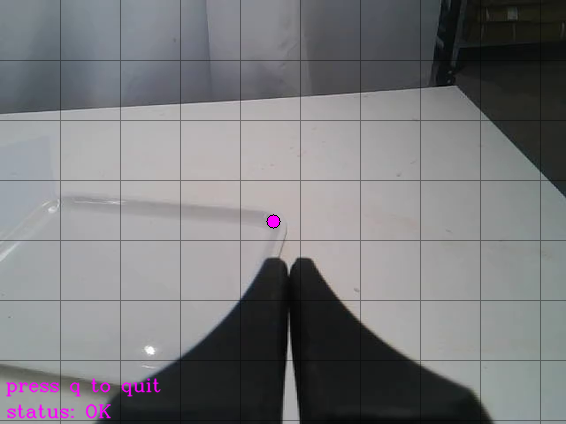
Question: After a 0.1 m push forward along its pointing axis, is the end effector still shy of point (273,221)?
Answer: Yes.

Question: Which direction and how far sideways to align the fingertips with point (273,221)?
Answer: 0.006 m left.

